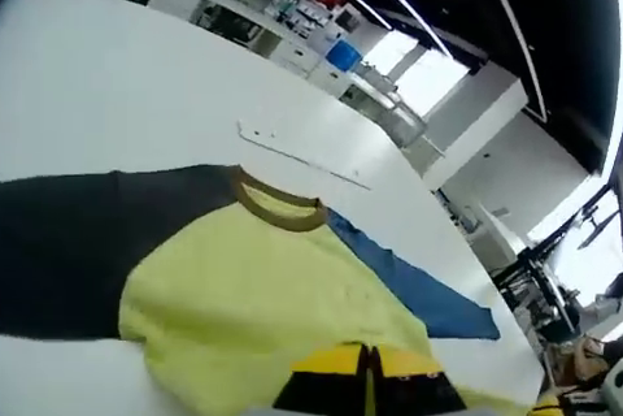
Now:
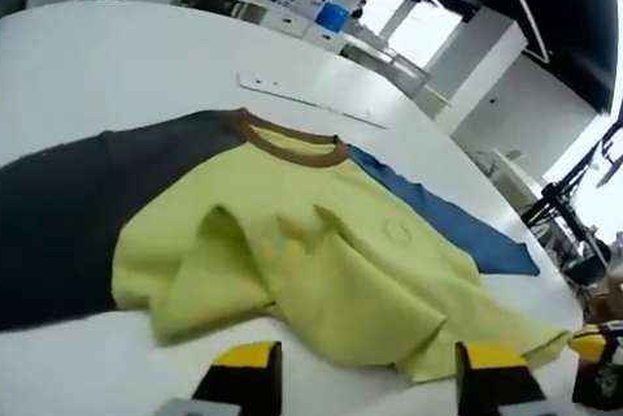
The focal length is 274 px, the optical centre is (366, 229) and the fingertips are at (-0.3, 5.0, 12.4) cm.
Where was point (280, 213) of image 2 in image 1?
[260, 274]
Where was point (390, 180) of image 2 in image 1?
[360, 245]
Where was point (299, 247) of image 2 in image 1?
[272, 307]
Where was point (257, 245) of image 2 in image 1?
[237, 302]
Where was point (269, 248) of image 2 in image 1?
[247, 306]
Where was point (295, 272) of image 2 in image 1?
[268, 330]
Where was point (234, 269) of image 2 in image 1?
[217, 323]
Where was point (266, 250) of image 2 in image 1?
[245, 307]
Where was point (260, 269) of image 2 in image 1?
[238, 325]
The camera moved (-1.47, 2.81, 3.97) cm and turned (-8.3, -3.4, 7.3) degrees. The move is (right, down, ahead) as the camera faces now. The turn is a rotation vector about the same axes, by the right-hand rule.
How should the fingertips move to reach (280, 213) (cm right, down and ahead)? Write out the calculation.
Match in image 1: (260, 274)
Lens distortion: too large to triangulate
Depth: about 14.7 cm
Right of the camera = (x - centre x) * depth / focal length = (280 - 366) * 14.7 / 274 = -4.6 cm
Down from the camera = (y - centre y) * depth / focal length = (213 - 229) * 14.7 / 274 = -0.9 cm
From the fingertips = (right, down, depth) - fingertips = (-4.6, -0.9, 14.7) - (-0.3, 5.0, 12.4) = (-4.3, -5.9, 2.3) cm
Would the fingertips close on that exact spot? no
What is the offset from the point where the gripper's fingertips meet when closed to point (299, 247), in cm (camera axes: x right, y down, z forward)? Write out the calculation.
Match in image 1: (272, 307)
Lens distortion: too large to triangulate
Depth: about 15.4 cm
Right of the camera = (x - centre x) * depth / focal length = (299 - 366) * 15.4 / 274 = -3.8 cm
Down from the camera = (y - centre y) * depth / focal length = (247 - 229) * 15.4 / 274 = 1.0 cm
From the fingertips = (right, down, depth) - fingertips = (-3.8, 1.0, 15.4) - (-0.3, 5.0, 12.4) = (-3.5, -4.0, 3.0) cm
Would the fingertips close on that exact spot? no
